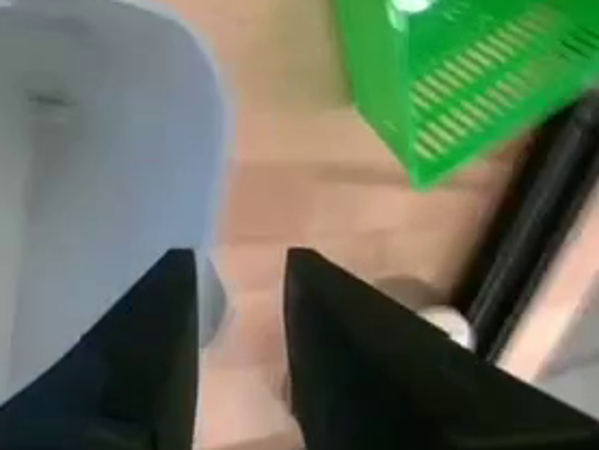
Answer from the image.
Compute the depth difference, the surface at (277, 342) minus the surface at (20, 407).
0.381 meters
What's the distance to the surface at (312, 159) from the camera position?
0.374 meters
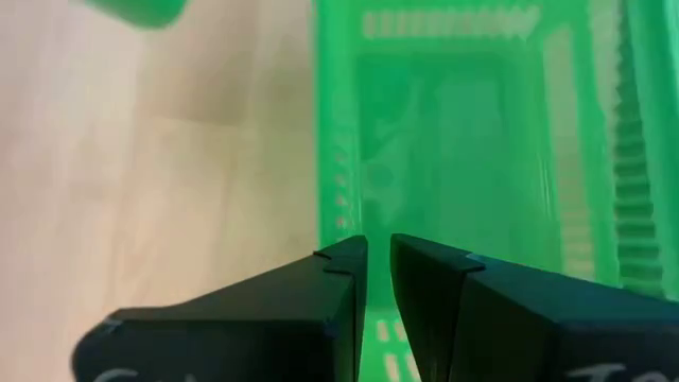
What's the distance to the surface at (276, 155) from the camera position?
0.186 meters
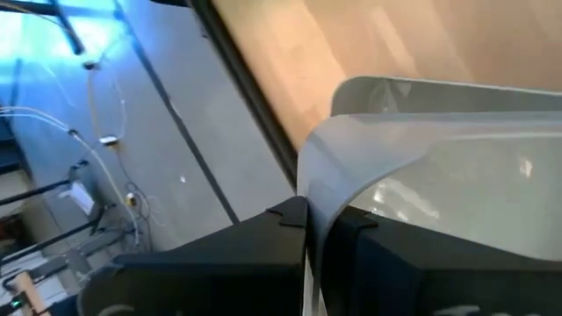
What's the distance to the surface at (174, 188) from the camera position?
1.871 meters
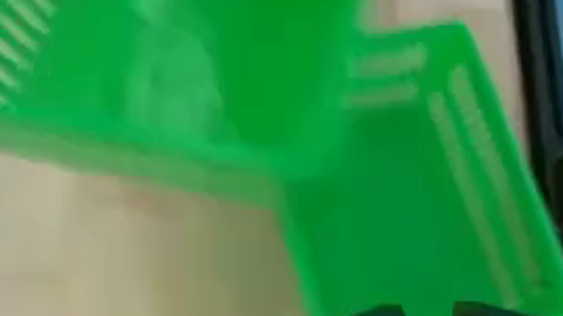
What's the distance to the surface at (484, 254) from the camera position?
0.345 meters
